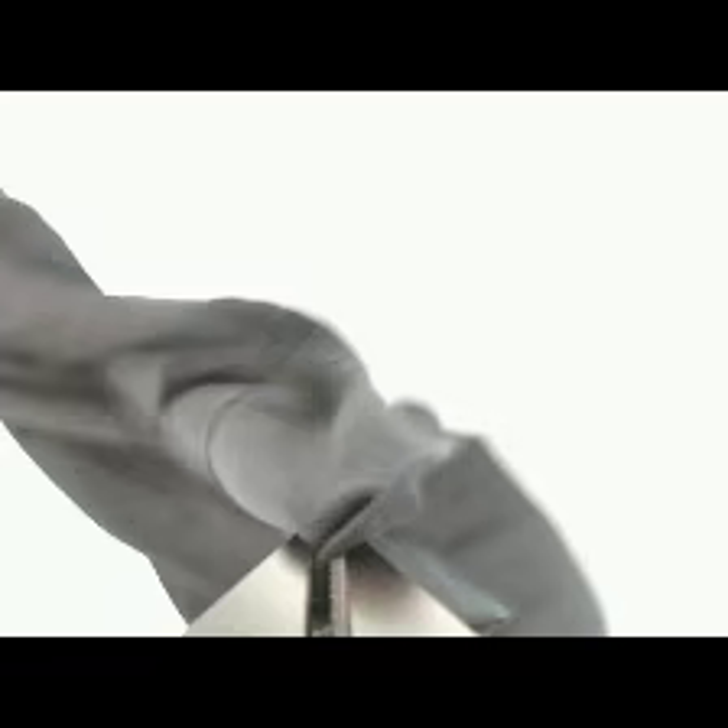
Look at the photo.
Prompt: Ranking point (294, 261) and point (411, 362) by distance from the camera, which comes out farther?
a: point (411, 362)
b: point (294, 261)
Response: b

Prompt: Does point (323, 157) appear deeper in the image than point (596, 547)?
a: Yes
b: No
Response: a

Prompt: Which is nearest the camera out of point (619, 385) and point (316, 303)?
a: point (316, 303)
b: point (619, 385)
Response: b

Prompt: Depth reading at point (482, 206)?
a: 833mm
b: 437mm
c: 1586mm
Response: b

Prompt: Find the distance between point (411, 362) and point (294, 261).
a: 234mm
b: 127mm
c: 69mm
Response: b

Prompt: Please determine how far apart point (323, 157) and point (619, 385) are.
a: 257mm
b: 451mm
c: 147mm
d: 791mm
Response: a

